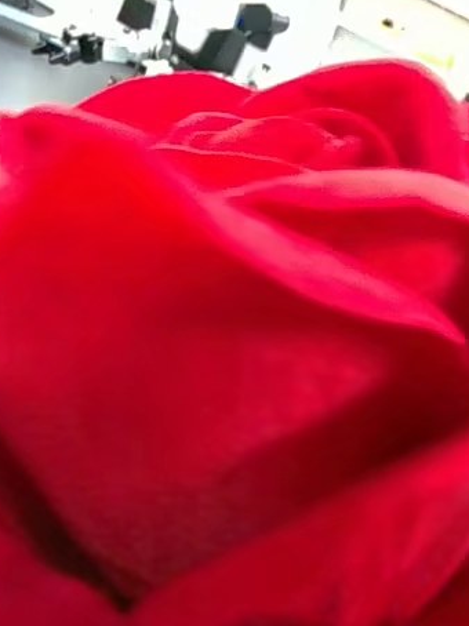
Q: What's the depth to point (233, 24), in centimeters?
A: 184.9 centimeters
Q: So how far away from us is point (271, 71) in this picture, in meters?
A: 2.726 meters
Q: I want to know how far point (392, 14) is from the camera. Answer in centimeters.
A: 493.3 centimeters
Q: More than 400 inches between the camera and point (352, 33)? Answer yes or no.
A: No
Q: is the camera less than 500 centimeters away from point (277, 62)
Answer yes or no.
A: Yes
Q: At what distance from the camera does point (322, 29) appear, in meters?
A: 2.578 meters
